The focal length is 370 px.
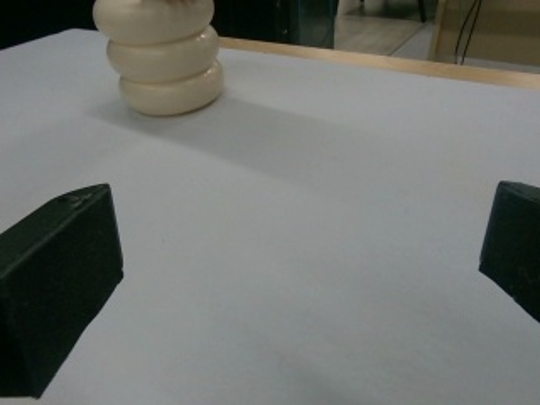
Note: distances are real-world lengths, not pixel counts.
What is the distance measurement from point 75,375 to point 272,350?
8.5cm

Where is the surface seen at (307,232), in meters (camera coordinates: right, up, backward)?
(0.022, -0.017, -0.215)

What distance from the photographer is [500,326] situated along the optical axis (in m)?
0.159

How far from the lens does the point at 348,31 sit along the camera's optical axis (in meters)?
2.930

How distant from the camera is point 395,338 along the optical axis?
6.26 inches

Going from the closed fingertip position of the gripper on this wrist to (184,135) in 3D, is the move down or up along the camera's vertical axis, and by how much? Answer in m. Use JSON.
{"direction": "up", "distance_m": 0.064}

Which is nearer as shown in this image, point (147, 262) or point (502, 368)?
point (502, 368)

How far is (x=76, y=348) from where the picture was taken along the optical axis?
0.552ft

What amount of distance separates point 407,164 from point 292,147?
87 mm

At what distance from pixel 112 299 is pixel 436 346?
0.509 ft

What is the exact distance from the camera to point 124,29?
29.6 cm

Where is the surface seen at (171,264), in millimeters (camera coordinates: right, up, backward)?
(-54, -34, -204)

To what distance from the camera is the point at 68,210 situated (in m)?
0.075

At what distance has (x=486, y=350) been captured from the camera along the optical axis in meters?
0.151

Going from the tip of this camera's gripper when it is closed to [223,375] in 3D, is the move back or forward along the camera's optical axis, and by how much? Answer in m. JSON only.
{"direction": "forward", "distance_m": 0.041}

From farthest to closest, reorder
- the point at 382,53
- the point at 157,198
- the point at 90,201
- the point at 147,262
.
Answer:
the point at 382,53, the point at 157,198, the point at 147,262, the point at 90,201

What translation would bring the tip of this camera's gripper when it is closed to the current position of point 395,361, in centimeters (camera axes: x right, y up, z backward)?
(4.2, -6.0, -3.9)

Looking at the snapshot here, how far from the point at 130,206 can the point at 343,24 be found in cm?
329.3

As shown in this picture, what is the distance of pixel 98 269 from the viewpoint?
81 millimetres

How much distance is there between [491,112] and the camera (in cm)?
30.7

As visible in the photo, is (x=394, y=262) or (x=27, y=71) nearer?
(x=394, y=262)

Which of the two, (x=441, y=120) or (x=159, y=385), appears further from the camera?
(x=441, y=120)

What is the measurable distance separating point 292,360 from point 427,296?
7.2cm

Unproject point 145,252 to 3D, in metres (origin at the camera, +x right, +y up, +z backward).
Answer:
(-0.071, -0.029, -0.212)

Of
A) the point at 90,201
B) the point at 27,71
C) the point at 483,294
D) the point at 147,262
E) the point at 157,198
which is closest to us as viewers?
the point at 90,201

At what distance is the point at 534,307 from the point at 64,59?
1.938ft

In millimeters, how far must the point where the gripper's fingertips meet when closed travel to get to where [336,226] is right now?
108
